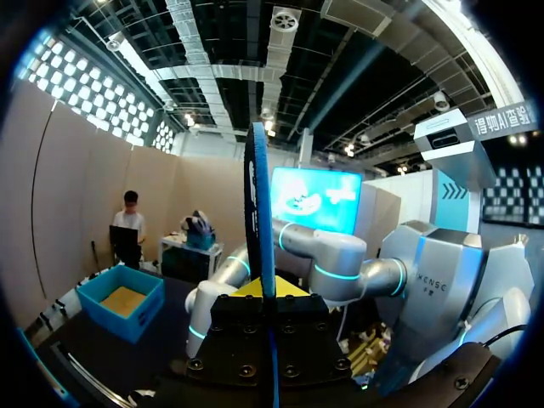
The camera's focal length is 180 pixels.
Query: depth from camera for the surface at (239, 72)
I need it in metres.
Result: 3.431
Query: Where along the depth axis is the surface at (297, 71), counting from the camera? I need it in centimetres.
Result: 369.0
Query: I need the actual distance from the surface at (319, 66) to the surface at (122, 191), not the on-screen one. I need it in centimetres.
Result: 486.0
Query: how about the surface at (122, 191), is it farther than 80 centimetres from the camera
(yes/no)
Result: yes
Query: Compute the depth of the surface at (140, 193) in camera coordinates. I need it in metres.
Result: 2.118
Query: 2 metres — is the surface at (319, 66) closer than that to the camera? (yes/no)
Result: no
